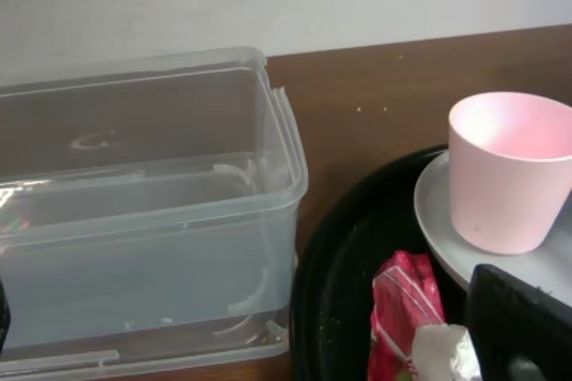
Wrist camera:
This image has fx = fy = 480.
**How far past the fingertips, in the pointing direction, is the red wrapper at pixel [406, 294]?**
Estimated 12.7 cm.

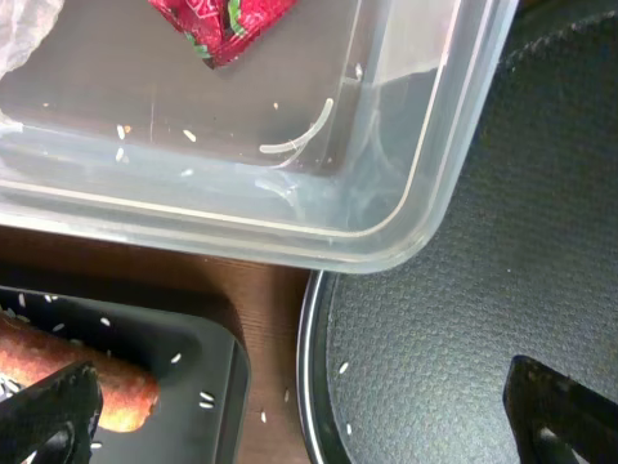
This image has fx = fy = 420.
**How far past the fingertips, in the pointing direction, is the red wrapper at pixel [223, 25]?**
Estimated 11.4 cm.

